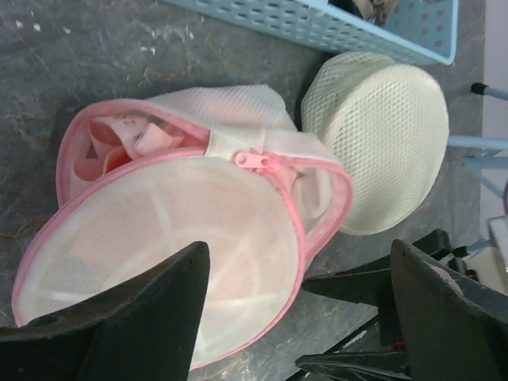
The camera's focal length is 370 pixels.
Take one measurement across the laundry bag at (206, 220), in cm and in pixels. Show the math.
Physical size: about 16.9 cm
Endpoints: (57, 185), (319, 248)
Apparent size = sqrt((319 - 57)^2 + (248 - 185)^2) = 269 px
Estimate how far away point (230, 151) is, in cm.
18.5
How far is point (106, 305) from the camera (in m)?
0.084
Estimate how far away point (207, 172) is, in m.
0.182
